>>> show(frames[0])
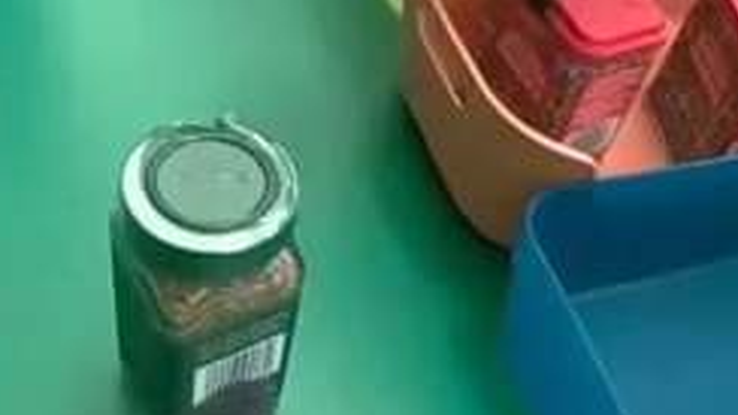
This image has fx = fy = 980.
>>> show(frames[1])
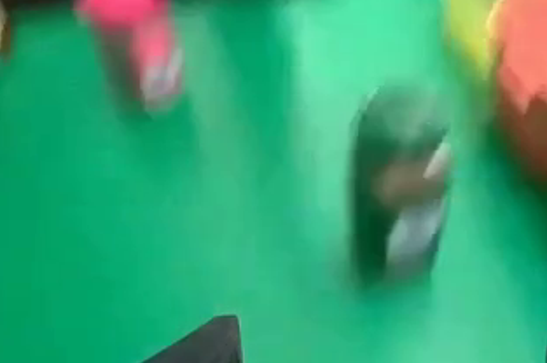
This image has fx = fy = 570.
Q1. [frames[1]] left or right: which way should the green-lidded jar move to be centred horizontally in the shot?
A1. left

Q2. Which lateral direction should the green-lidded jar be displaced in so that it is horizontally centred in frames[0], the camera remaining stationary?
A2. right

